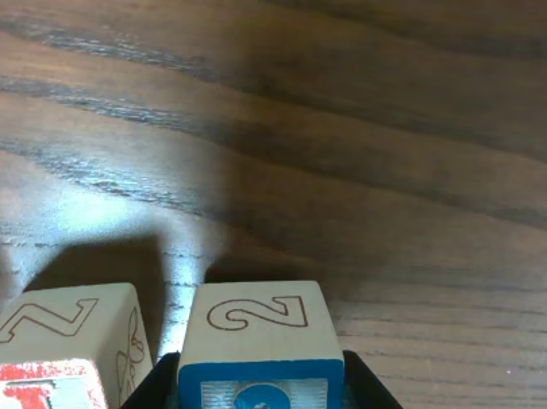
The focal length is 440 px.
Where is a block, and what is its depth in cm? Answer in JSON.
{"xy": [262, 363], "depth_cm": 7.6}
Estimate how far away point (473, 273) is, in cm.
10.9
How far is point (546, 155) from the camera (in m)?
0.10
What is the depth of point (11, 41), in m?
0.09
